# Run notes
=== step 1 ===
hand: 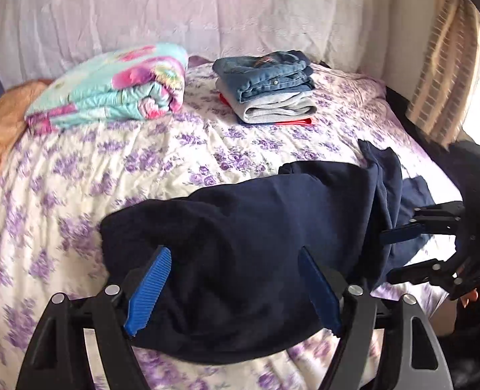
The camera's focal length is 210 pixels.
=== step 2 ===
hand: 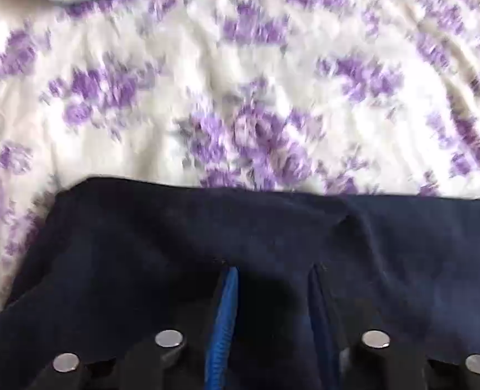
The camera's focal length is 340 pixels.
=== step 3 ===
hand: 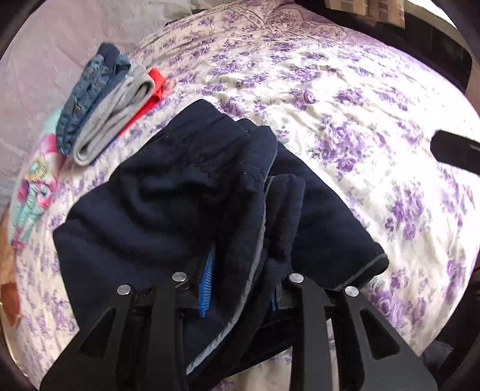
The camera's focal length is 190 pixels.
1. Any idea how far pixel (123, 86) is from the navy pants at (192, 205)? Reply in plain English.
Around 31.9 cm.
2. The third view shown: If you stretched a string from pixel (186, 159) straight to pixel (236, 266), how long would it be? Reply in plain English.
The distance is about 7.4 cm.
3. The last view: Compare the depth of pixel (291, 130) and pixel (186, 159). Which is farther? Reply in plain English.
Pixel (291, 130), it's more distant.
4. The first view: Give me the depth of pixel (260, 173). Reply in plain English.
33.2 cm, roughly.
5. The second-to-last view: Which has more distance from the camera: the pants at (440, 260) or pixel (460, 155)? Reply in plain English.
pixel (460, 155)
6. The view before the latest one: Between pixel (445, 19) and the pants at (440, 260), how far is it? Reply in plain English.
Roughly 25.3 cm.
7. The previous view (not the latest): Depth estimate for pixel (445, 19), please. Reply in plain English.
That's 25.6 cm.
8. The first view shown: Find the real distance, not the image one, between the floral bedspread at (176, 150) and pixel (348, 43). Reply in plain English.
Just about 93.1 cm.
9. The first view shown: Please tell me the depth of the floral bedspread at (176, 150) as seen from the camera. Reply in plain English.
Roughly 31.5 cm from the viewpoint.
